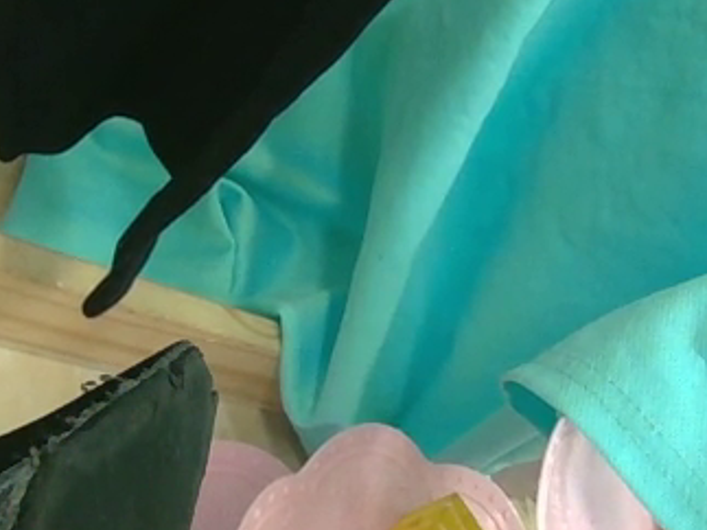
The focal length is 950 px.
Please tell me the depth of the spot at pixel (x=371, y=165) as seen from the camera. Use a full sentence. In this image, the depth of the spot at pixel (x=371, y=165) is roughly 46.2 cm.
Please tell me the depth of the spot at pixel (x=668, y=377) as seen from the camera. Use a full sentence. In this image, the depth of the spot at pixel (x=668, y=377) is roughly 24.5 cm.
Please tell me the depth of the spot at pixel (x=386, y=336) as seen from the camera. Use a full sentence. In this image, the depth of the spot at pixel (x=386, y=336) is roughly 42.2 cm.
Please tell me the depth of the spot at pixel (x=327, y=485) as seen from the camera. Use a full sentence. In this image, the depth of the spot at pixel (x=327, y=485) is roughly 32.8 cm.
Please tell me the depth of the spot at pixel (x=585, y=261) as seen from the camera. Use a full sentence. In this image, the depth of the spot at pixel (x=585, y=261) is roughly 35.6 cm.
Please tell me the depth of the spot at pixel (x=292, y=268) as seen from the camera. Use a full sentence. In this image, the depth of the spot at pixel (x=292, y=268) is roughly 48.1 cm.
